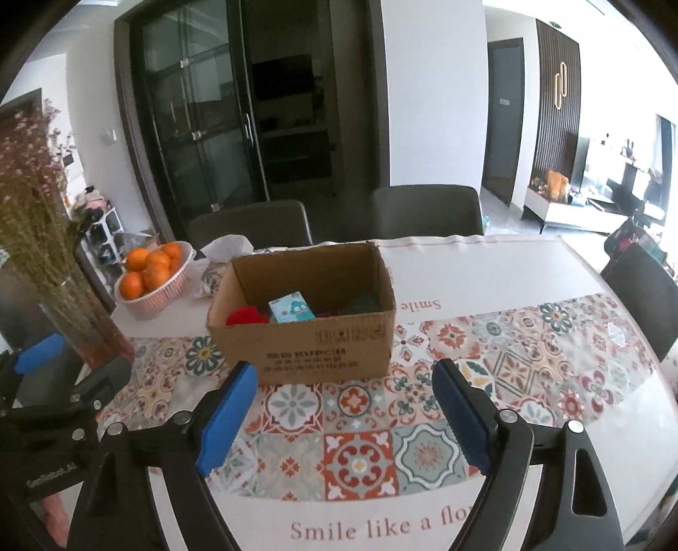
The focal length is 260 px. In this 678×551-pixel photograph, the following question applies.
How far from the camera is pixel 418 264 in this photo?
1.960 feet

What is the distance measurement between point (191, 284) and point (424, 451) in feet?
2.101

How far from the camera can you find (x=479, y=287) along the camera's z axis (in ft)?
1.697

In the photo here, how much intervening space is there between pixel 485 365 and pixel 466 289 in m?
0.190

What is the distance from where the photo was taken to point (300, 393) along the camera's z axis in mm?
368

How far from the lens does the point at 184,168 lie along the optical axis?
1382mm

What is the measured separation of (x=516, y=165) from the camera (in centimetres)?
224.9

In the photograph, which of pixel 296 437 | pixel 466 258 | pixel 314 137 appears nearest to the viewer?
pixel 296 437

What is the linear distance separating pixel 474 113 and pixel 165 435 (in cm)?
165.5

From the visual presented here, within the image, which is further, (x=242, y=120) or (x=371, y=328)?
(x=242, y=120)

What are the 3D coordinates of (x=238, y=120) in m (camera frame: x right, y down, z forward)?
(-0.571, -0.891, 1.234)

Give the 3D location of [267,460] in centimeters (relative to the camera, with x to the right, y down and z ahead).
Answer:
(-9.9, 24.9, 28.2)

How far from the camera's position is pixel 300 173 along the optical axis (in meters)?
3.135

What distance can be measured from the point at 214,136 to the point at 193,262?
1.085 m

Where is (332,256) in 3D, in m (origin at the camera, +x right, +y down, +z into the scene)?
(-0.010, -0.030, 0.405)

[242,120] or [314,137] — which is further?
[314,137]

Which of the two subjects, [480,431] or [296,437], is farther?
[296,437]

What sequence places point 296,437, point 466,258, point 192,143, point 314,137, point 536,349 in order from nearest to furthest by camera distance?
point 296,437 < point 536,349 < point 466,258 < point 192,143 < point 314,137

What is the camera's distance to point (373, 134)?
1345 mm

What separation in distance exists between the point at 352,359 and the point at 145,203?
5.823ft

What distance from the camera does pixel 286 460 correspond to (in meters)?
0.284

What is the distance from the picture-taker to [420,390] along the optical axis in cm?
35.2

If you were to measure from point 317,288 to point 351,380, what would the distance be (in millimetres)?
161
